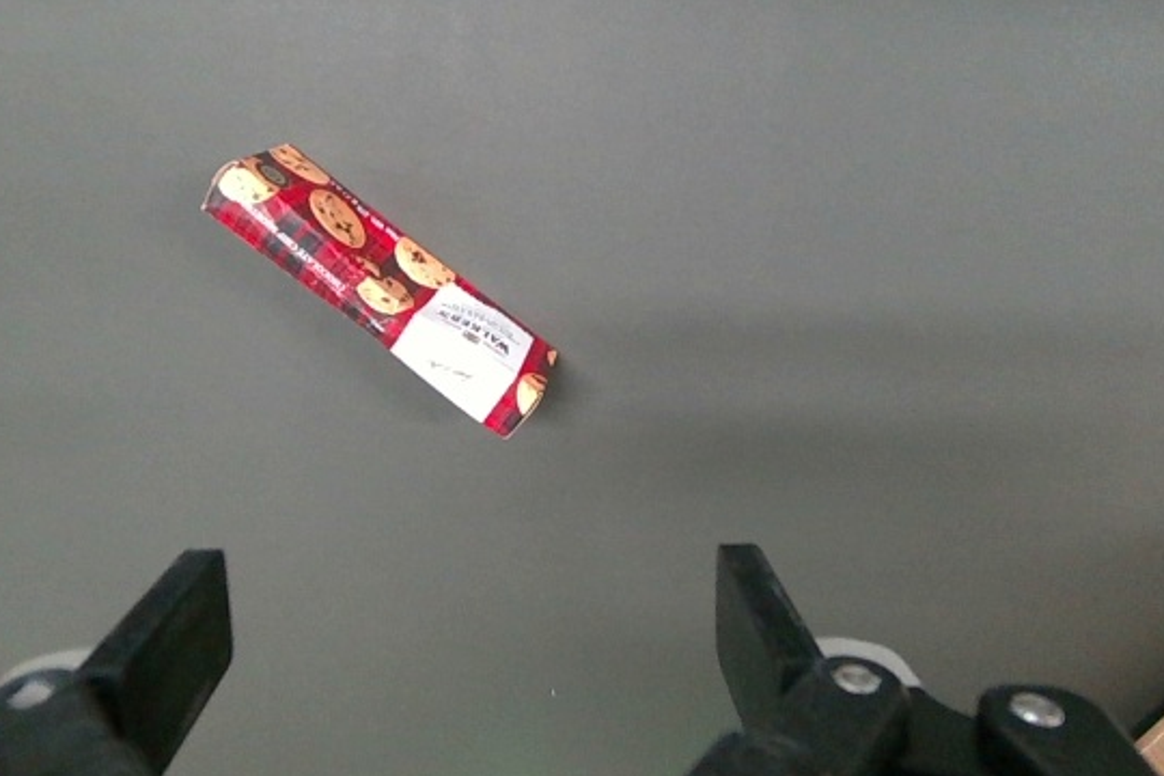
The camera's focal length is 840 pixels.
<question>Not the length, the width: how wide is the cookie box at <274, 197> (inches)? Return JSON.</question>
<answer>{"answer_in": 2.5}</answer>
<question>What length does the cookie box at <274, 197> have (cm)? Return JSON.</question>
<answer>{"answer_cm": 24.5}</answer>
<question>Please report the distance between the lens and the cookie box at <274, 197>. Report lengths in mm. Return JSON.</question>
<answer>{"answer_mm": 503}</answer>
